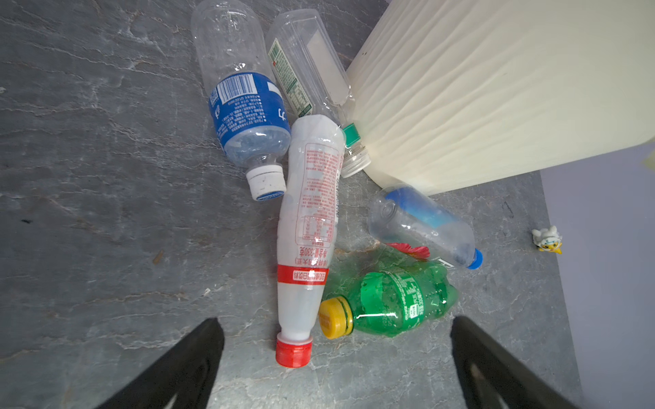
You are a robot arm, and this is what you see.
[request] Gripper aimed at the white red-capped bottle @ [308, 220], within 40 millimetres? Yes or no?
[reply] Yes.
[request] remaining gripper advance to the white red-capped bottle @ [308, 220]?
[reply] 106 millimetres.
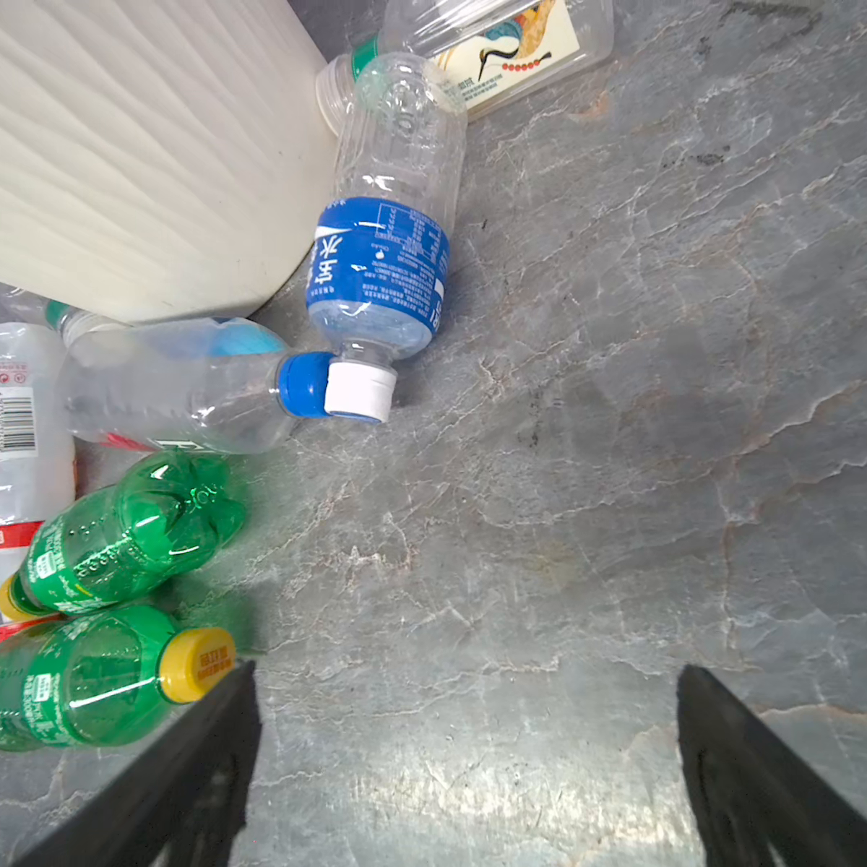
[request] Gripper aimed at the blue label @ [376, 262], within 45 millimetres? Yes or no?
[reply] No.
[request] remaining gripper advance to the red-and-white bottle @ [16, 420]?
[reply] 229 millimetres.
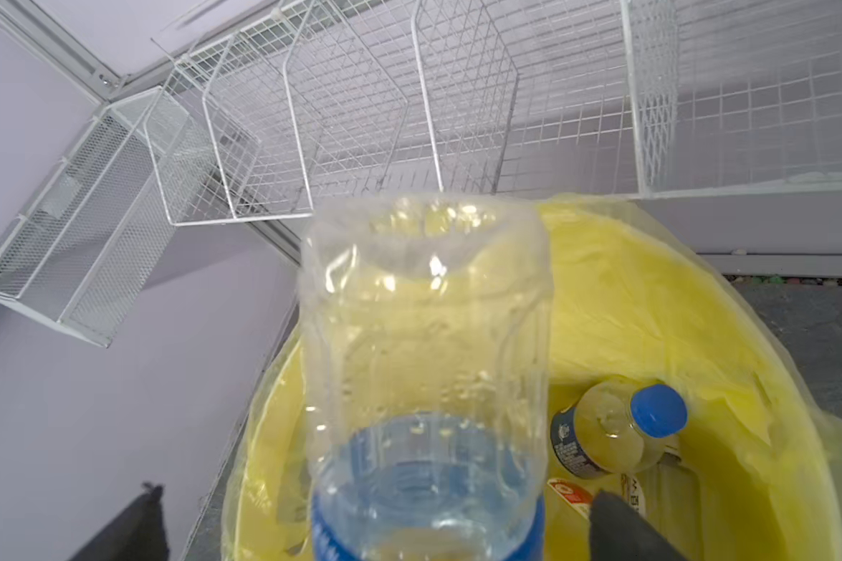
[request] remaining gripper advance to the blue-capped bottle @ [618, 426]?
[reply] 200 millimetres.
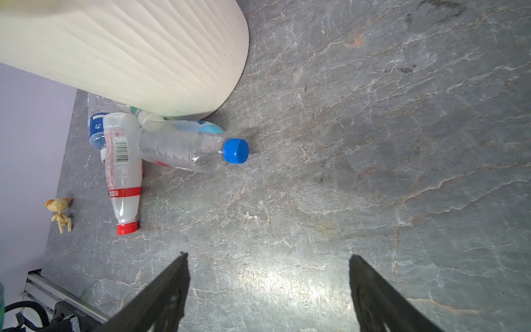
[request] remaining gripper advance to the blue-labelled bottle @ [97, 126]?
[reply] 290 millimetres.
